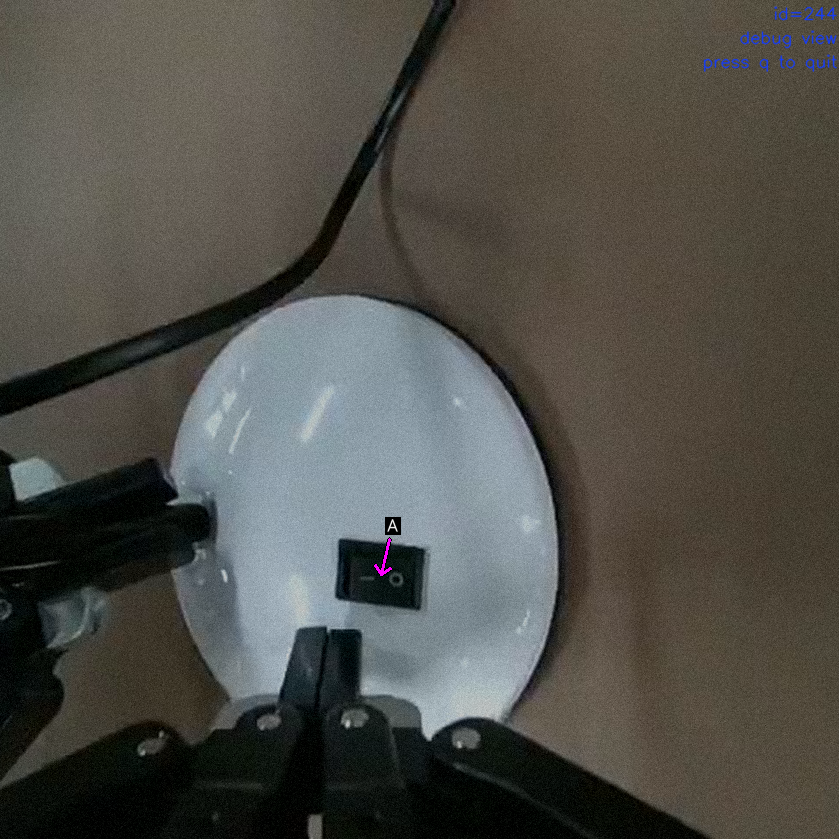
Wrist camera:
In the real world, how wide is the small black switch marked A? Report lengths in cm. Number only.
1.8
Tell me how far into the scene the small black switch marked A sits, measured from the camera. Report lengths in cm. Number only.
18.3
